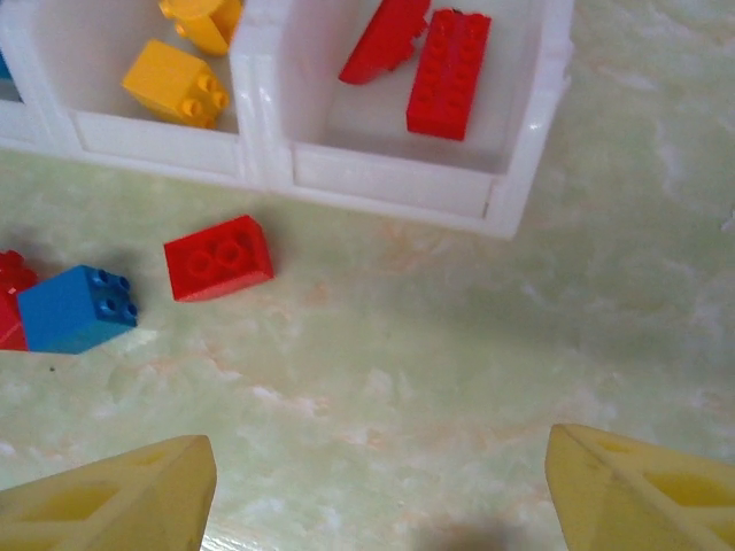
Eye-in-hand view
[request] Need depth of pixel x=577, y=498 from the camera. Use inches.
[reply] 3.2 inches
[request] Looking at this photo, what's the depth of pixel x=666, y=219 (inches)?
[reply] 8.7 inches
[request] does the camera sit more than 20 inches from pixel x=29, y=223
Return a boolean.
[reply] false
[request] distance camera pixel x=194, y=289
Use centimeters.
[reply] 22.2 centimeters
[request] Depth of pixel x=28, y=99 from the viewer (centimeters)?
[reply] 22.4 centimeters
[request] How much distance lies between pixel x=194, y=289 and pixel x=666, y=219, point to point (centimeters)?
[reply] 23.8 centimeters
